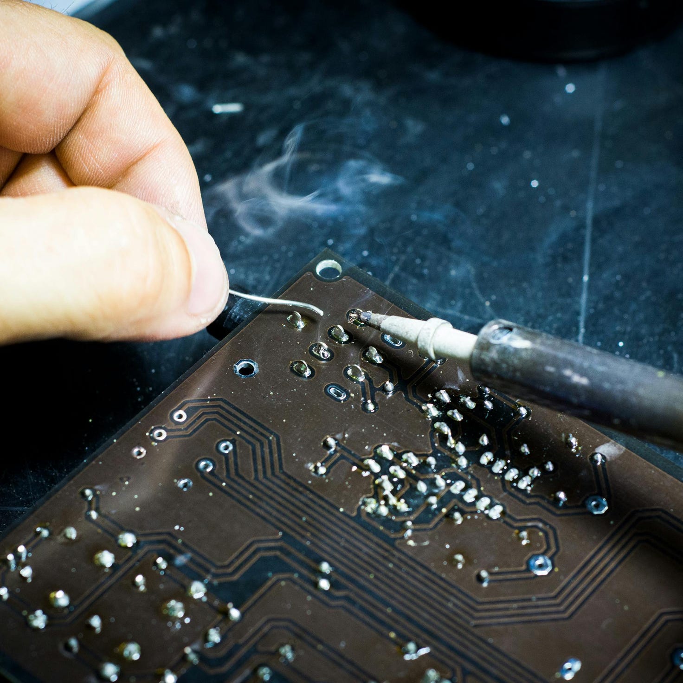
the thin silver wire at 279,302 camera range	19 cm
